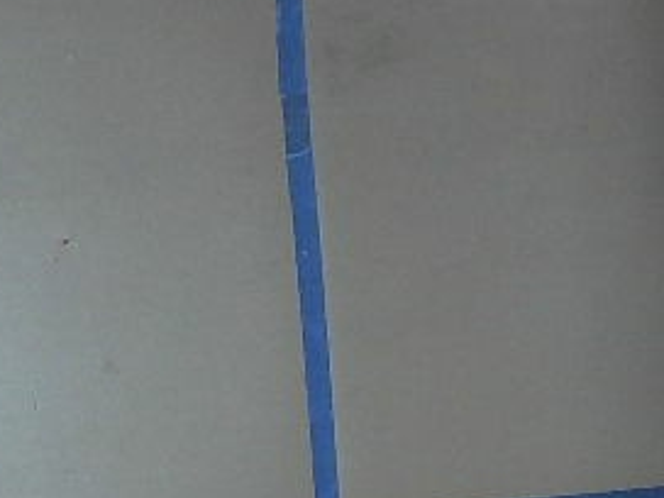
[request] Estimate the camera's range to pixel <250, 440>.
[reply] about 45.8 cm
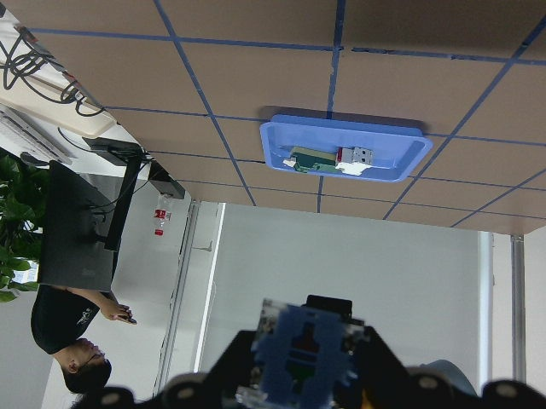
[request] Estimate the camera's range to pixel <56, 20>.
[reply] about 57.7 cm
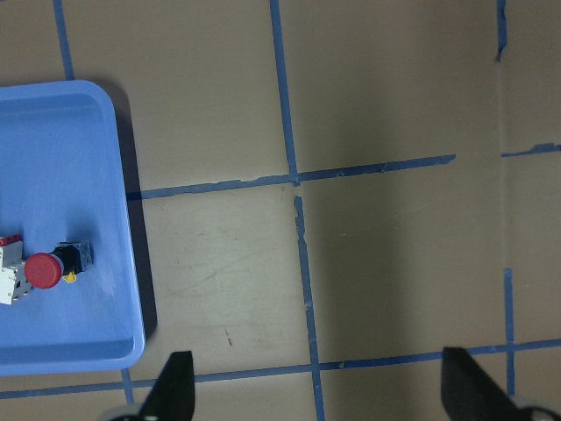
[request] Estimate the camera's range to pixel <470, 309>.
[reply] about 49.2 cm
